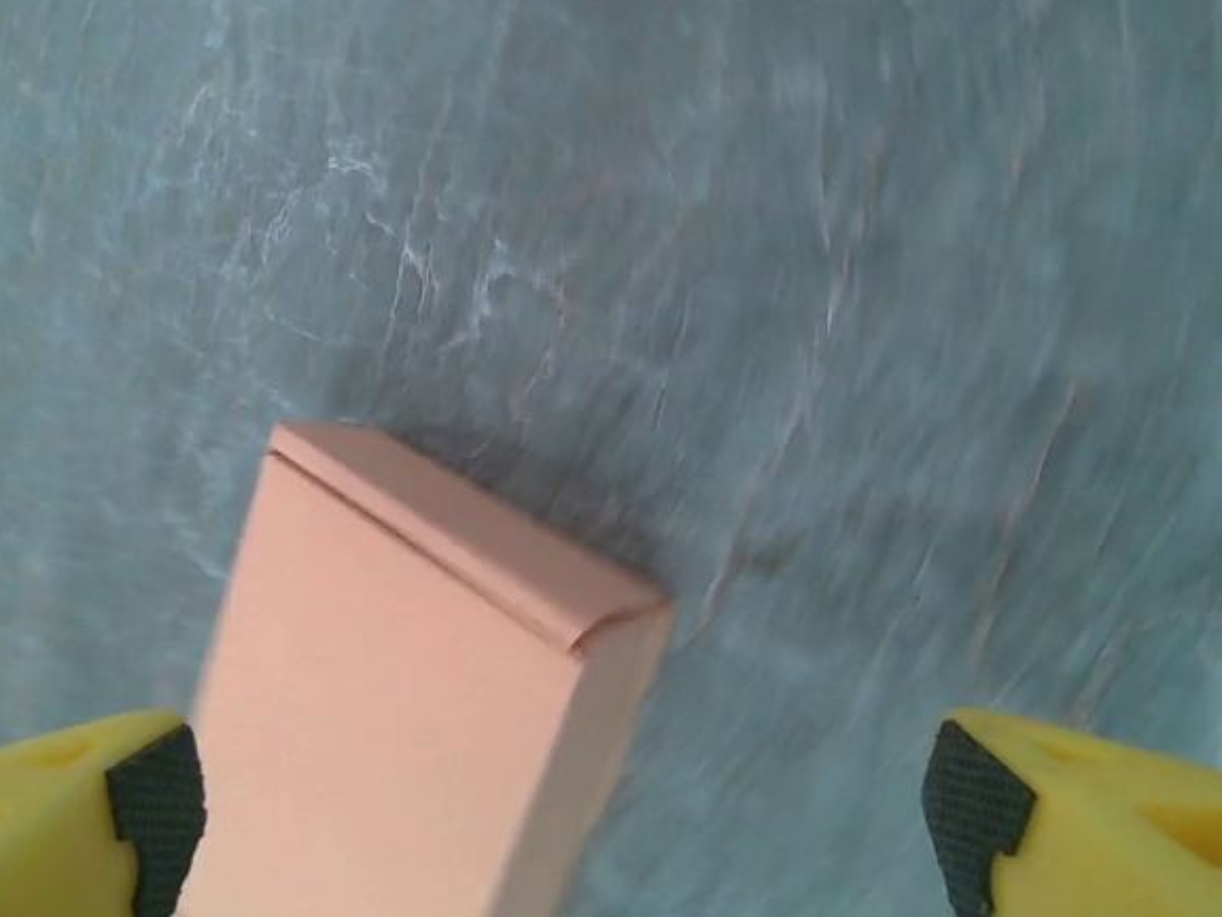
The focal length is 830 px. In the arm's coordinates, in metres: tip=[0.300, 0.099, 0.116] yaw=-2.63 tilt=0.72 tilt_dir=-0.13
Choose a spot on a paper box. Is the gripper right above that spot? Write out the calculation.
Paper box: at (423, 699)
Going straight down, the gripper lands at: (836, 583)
Gap right in the picture ~ -0.076 m
Gap up in the picture ~ -0.027 m
Picture right, in the arm's axes = (cos(yaw), sin(yaw)) = (cos(-2.63), sin(-2.63)) = (-0.872, -0.490)
Picture up, in the arm's axes = (-sin(yaw), cos(yaw)) = (0.490, -0.872)
Move = gap right * picture right + gap up * picture up = -0.076 * (-0.872, -0.490) + (-0.027) * (0.490, -0.872) = (0.053, 0.061) m
Goal = tip + move = (0.300, 0.099) + (0.053, 0.061) = (0.353, 0.160) m
Distance to move = sqrt(0.053**2 + 0.061**2) = 0.081 m
Lined up (within 0.02 m)? 0.081 >= 0.02, so no
